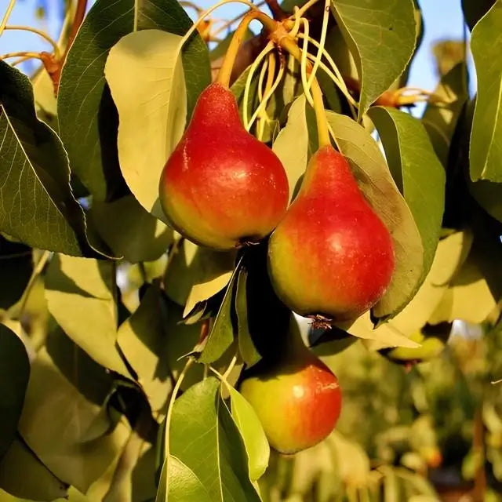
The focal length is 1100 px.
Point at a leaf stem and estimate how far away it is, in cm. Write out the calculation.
Pixel: (169, 420)
Edge pixels: (165, 501), (190, 357)
Size in pixels = √((190 − 165)² + (501 − 357)²) = 146 px
Actual size ≈ 8.0 cm
Depth = focal length × actual size / size in pixels = 1100 × 8.0 / 146 = 60.3 cm
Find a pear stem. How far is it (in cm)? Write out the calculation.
Pixel: (314, 89)
Edge pixels: (288, 34), (330, 144)
Size in pixels = √((330 − 288)² + (144 − 34)²) = 118 px
Actual size ≈ 6.1 cm
Depth = focal length × actual size / size in pixels = 1100 × 6.1 / 118 = 56.9 cm
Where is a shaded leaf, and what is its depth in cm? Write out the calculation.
Pixel: (386, 210)
Edge pixels: (345, 116), (411, 296)
Size in pixels = √((411 − 345)² + (296 − 116)²) = 192 px
Actual size ≈ 9.7 cm
Depth = focal length × actual size / size in pixels = 1100 × 9.7 / 192 = 55.6 cm
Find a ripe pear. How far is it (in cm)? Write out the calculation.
Pixel: (331, 245)
Edge pixels: (329, 146), (331, 321)
Size in pixels = √((331 − 329)² + (321 − 146)²) = 175 px
Actual size ≈ 8.1 cm
Depth = focal length × actual size / size in pixels = 1100 × 8.1 / 175 = 50.9 cm
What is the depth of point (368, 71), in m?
0.580
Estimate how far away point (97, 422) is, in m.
0.733
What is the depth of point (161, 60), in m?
0.598
